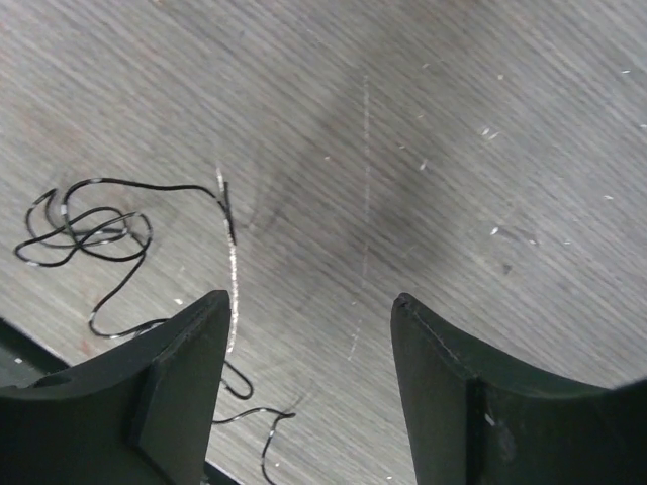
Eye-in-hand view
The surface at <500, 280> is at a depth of 6 inches.
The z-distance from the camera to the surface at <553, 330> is 6 inches.
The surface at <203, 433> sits 5 inches from the camera.
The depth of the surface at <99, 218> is 7 inches.
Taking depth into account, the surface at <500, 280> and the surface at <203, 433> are 4 inches apart.
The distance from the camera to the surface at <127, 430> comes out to 3 inches.
